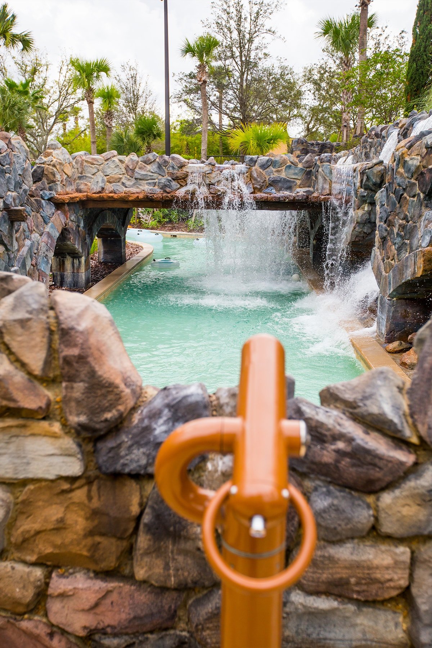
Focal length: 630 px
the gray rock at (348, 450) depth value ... 1.4 m
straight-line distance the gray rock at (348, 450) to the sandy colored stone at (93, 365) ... 0.6 m
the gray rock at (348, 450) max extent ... 0.3 m
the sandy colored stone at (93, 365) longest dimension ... 0.3 m
